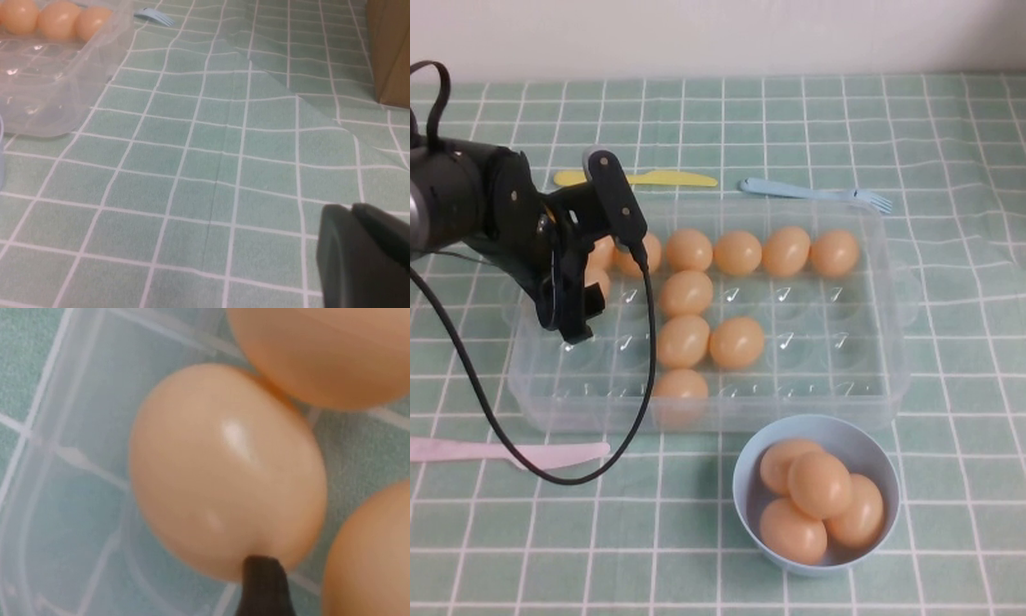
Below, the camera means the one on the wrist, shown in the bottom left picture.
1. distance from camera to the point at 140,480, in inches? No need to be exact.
5 in.
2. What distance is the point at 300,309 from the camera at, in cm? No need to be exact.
11 cm.
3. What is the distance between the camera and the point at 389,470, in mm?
140 mm.
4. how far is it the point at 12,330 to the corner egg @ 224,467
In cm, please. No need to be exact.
10 cm.
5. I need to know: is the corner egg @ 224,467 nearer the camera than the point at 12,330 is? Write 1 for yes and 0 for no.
1
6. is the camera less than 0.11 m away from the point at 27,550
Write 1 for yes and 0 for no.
0
